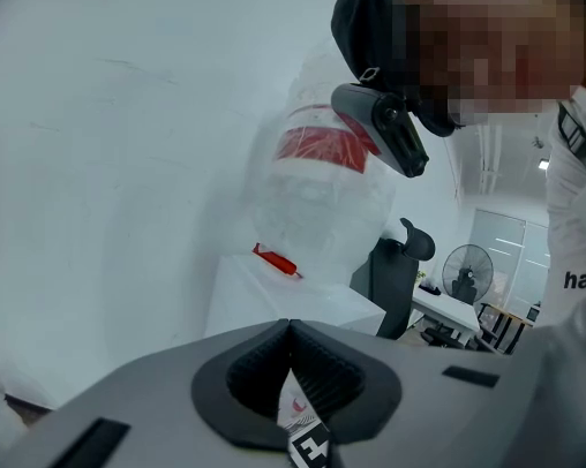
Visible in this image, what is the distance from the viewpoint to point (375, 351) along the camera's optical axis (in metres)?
0.066

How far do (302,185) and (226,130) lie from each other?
0.238 m

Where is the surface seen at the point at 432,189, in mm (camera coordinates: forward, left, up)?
(1175, -1123, 358)

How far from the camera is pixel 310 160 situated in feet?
0.742

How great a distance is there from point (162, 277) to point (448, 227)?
2846 millimetres

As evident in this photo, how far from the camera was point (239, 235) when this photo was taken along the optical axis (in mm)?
385

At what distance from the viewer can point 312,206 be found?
0.770ft

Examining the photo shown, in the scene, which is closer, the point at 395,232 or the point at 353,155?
the point at 353,155

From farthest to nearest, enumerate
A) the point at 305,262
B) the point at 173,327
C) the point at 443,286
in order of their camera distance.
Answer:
the point at 443,286
the point at 173,327
the point at 305,262

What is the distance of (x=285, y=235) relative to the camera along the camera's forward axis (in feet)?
0.819

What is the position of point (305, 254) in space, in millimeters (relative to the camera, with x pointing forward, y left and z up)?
(251, -18, -29)

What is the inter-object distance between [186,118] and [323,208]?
32.3 cm

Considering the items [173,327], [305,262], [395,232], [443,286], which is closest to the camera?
[305,262]

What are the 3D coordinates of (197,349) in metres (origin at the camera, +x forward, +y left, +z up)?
(0.065, 0.044, -0.054)

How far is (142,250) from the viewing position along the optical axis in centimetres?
27.7

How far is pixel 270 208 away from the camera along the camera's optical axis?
0.257 metres

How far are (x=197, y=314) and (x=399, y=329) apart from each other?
108.9cm

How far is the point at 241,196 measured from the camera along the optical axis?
37.3 cm

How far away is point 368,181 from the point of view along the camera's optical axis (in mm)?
235

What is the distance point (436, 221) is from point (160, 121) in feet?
6.668

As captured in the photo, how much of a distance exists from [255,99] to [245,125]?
0.235 ft

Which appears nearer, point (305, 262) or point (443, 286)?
point (305, 262)

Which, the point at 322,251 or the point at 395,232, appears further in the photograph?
the point at 395,232
